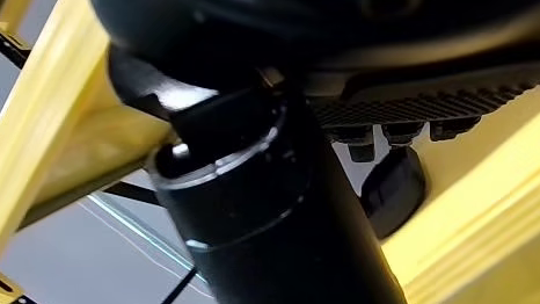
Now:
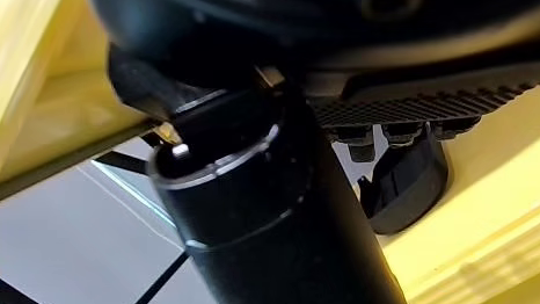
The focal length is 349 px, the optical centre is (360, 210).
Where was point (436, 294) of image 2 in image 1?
[417, 284]
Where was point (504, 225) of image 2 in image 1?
[469, 222]
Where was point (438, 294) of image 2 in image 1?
[419, 284]
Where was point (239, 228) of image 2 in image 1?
on the gripper
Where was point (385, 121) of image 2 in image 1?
on the gripper
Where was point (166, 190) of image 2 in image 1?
on the gripper
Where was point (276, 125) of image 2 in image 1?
on the gripper
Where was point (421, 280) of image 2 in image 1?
[404, 274]
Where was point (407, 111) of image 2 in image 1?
on the gripper
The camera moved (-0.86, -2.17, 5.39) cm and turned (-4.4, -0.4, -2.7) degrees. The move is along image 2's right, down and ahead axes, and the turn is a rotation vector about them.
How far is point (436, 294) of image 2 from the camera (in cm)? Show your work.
In image 1: (417, 284)
Lens distortion: small
With the camera's turn undone = (417, 284) rotated by (4.4, 0.4, 2.7) degrees = (416, 259)
Disparity in y = 259 - 294 = -35 px
Pixels from centre = 259 - 210 = 49 px
Depth = (focal length * move down - pixels from centre * move ahead) / disparity = (349 * (-2.17) - 49 * 5.39) / (-35) = (-757.33 - 264.11) / (-35) = -1021.44 / (-35) = 29.2 cm
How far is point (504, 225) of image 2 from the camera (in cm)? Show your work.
In image 1: (469, 222)
Lens distortion: small
With the camera's turn undone = (469, 222) rotated by (4.4, 0.4, 2.7) degrees = (472, 200)
Disparity in x = 472 - 504 = -32 px
Pixels from centre = 472 - 360 = 112 px
Depth = (focal length * move right - pixels from centre * move ahead) / disparity = (349 * (-0.86) - 112 * 5.39) / (-32) = (-300.14 - 603.68) / (-32) = -903.82 / (-32) = 28.2 cm
